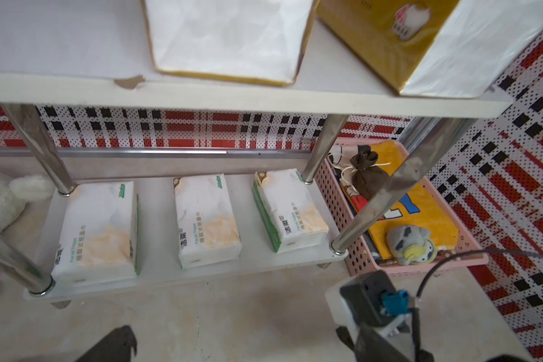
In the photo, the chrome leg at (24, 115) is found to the left of the gripper.
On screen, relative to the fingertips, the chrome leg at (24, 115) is higher.
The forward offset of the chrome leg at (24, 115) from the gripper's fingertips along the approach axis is 24.9 cm.
